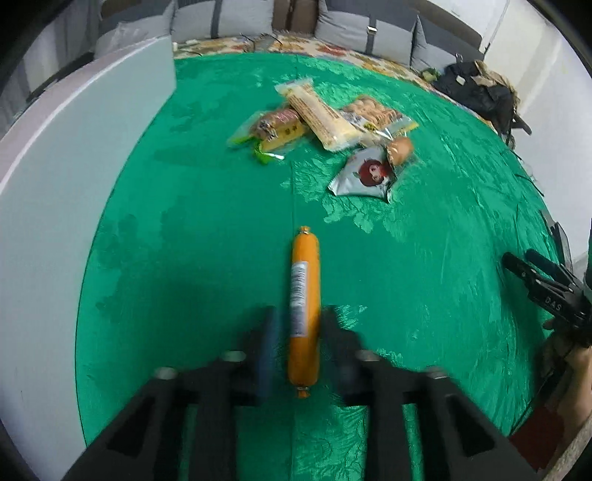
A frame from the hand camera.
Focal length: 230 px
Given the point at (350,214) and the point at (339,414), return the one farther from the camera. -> point at (350,214)
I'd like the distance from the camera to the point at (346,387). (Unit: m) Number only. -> 0.067
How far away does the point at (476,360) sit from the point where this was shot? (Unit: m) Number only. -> 0.128
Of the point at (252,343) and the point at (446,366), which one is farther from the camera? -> point at (446,366)
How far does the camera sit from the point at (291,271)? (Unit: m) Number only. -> 0.142
